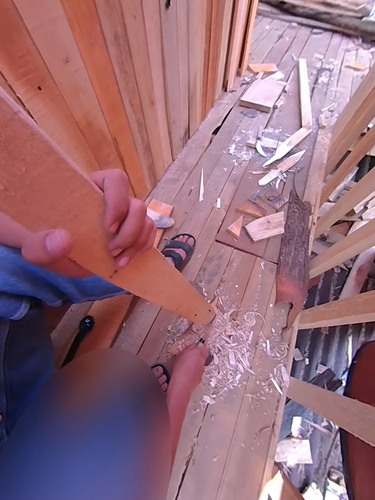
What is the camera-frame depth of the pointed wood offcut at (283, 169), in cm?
90.2
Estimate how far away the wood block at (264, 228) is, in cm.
74.4
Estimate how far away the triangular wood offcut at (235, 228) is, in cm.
75.5
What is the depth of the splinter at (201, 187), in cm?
87.5
